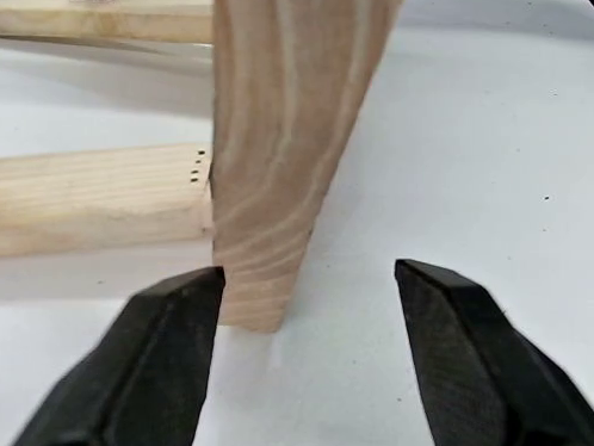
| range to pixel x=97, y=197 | 14.6 centimeters. |
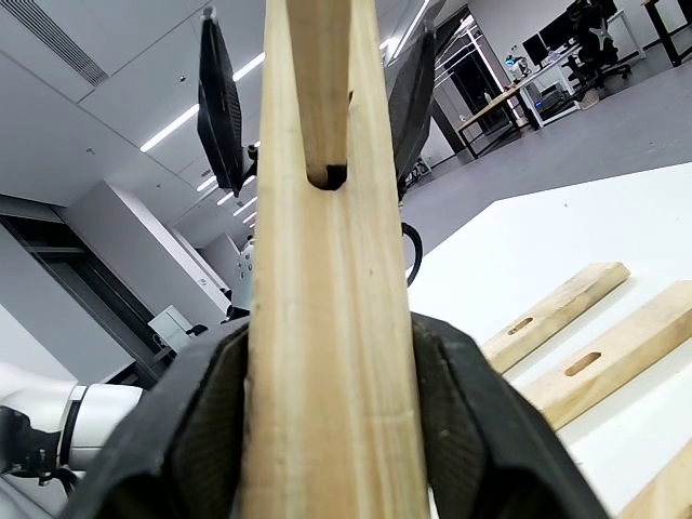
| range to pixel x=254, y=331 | 7.8 centimeters. |
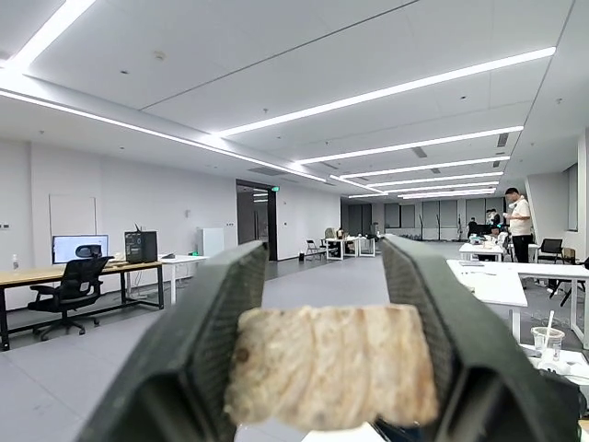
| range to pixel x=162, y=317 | 6.0 centimeters. |
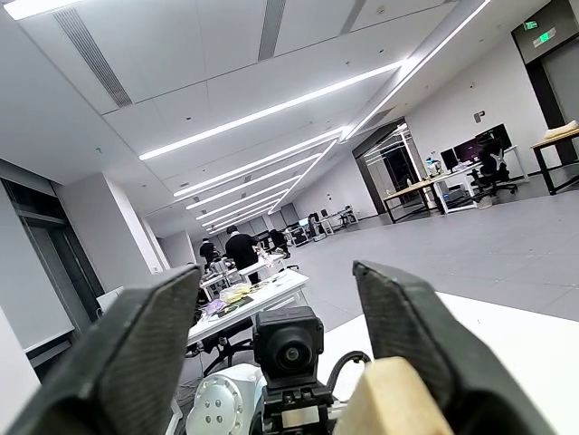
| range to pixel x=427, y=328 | 6.5 centimeters. |
